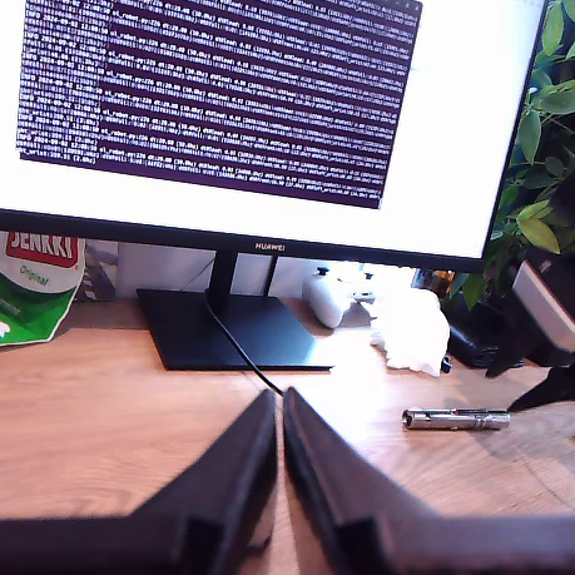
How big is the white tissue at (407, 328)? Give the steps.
Real size ≈ 9.0 cm
Edge pixels: (372, 322), (449, 337)
Apparent size = sqrt((449 - 372)^2 + (337 - 322)^2) = 78 px
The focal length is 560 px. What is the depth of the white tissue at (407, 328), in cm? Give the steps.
Distance = focal length * real size / apparent size = 560 * 9.0 / 78 = 64.6 cm
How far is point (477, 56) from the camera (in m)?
0.587
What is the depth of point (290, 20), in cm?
50.4
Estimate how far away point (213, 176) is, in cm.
51.9
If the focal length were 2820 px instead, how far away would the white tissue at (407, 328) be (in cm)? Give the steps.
Distance = focal length * real size / apparent size = 2820 * 9.0 / 78 = 325.4 cm
